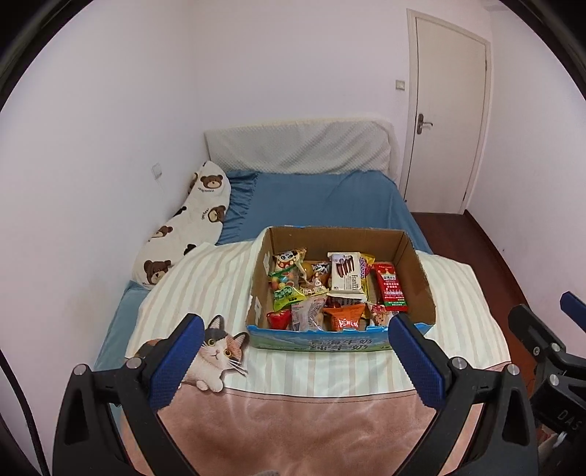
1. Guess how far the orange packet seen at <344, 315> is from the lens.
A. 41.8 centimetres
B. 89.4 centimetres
A. 41.8 centimetres
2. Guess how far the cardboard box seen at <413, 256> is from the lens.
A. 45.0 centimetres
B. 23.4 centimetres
A. 45.0 centimetres
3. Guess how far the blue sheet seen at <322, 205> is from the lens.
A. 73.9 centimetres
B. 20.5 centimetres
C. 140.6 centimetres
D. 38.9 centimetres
C. 140.6 centimetres
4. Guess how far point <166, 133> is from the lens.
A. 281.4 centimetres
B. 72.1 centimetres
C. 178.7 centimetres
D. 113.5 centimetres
D. 113.5 centimetres
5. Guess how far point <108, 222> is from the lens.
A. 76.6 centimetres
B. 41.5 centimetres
A. 76.6 centimetres
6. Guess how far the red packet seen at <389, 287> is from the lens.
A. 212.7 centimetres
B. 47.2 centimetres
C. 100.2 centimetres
B. 47.2 centimetres
